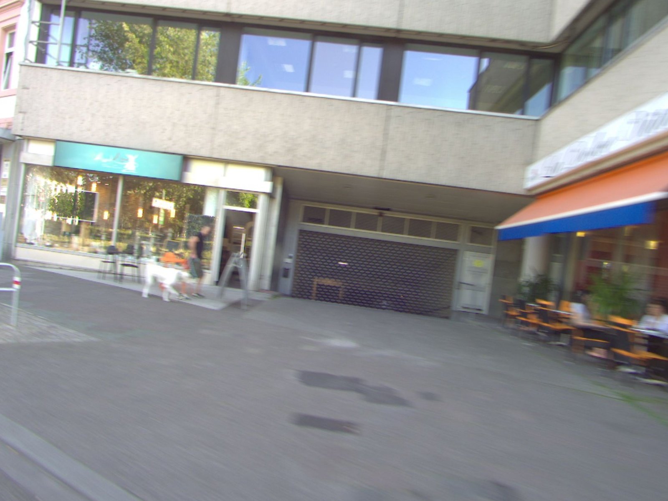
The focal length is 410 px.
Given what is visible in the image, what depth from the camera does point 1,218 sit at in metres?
12.5

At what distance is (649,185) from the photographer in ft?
19.6

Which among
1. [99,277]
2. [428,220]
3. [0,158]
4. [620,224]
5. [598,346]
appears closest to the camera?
[620,224]

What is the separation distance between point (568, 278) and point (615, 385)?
5441mm

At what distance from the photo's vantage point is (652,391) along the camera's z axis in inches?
230

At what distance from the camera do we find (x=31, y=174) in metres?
12.3

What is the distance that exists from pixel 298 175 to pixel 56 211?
7220mm

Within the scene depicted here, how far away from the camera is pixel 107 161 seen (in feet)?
37.7

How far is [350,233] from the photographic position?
14.4 meters

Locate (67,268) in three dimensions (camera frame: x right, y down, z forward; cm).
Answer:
(-780, 51, 1184)

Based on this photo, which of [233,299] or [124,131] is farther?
[124,131]

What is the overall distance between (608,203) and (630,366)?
7.67 ft

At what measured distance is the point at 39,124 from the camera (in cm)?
1166

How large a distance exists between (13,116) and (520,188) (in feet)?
47.1

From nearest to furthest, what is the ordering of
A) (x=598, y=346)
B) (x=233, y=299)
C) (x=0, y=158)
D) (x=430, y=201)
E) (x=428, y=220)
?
(x=598, y=346) < (x=233, y=299) < (x=430, y=201) < (x=428, y=220) < (x=0, y=158)

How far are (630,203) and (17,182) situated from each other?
15138 millimetres

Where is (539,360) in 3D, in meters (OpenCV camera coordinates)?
(3.54, 1.82, 7.15)

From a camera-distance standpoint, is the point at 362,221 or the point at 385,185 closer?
the point at 385,185

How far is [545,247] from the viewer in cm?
1155

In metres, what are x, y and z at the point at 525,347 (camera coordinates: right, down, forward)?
(3.74, 1.84, 8.11)

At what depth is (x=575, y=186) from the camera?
9172 millimetres

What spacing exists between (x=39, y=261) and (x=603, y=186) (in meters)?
14.4

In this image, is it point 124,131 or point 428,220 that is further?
point 428,220
